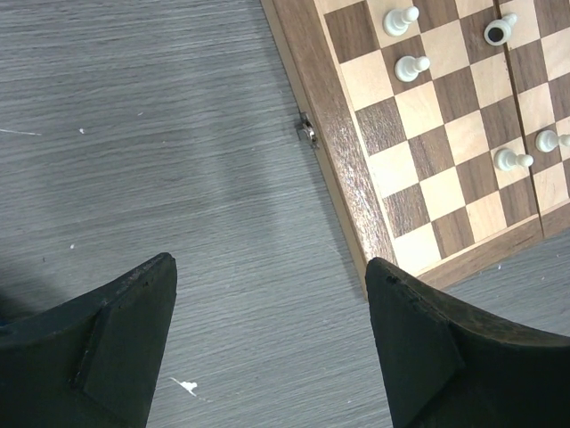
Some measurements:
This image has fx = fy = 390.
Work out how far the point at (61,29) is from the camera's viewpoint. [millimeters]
About 222 mm
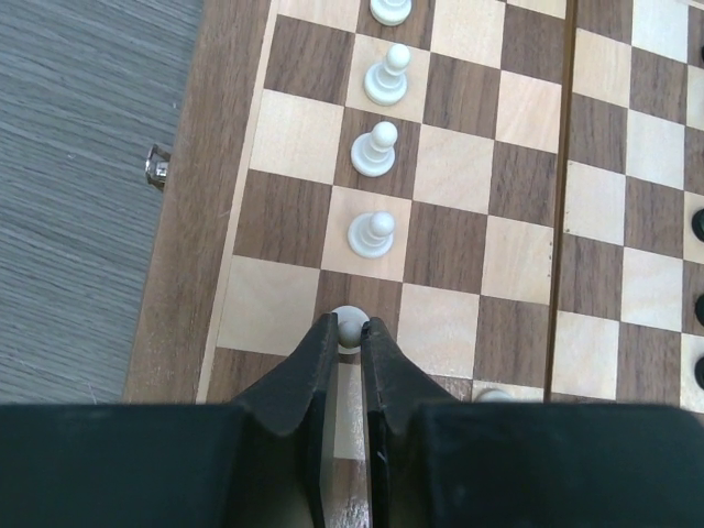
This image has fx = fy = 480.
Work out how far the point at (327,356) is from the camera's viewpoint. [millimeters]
About 115 mm
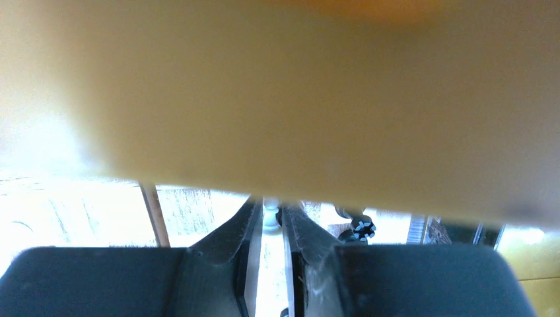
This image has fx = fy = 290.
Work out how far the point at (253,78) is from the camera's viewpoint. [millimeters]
About 138 mm
